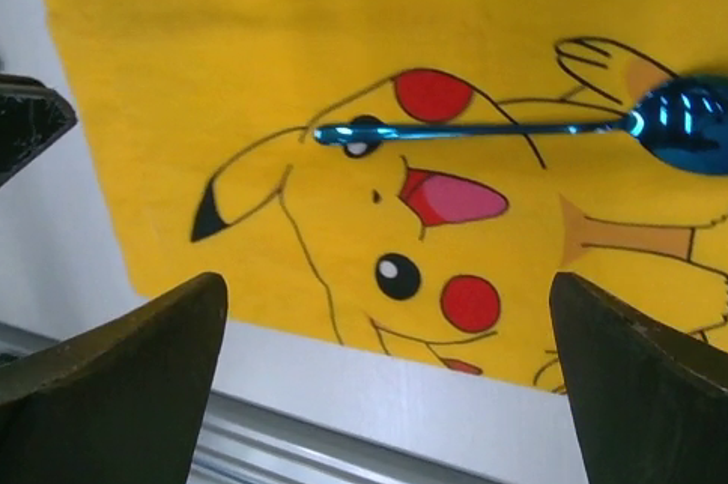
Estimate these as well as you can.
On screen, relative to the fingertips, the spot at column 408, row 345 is lower.
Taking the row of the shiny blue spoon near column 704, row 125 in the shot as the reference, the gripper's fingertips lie below it.
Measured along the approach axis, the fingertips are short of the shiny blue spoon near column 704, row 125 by 0.083 m.
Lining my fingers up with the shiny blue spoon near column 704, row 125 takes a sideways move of 0.119 m to the right.
